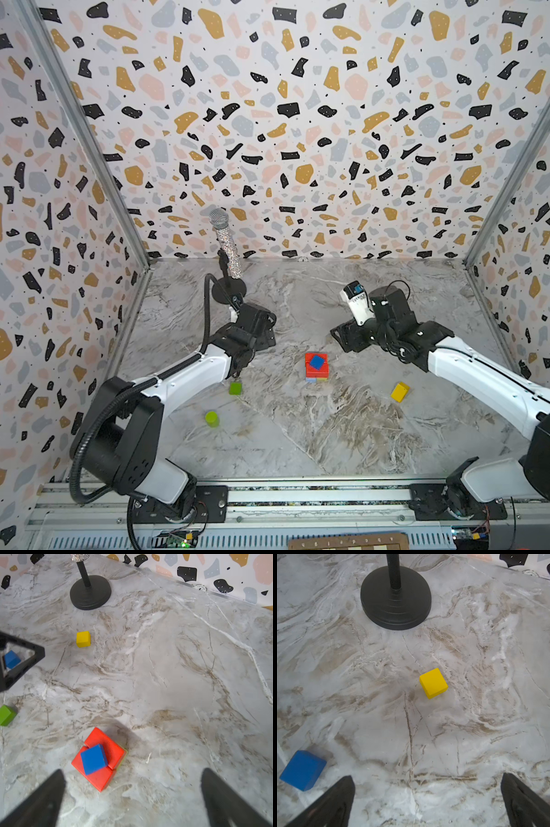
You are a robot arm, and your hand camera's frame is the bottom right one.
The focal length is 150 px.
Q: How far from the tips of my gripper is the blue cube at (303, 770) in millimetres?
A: 155 millimeters
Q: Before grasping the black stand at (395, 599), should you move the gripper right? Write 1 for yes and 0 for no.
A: 0
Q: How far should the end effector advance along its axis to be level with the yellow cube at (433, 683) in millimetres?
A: 133 millimeters
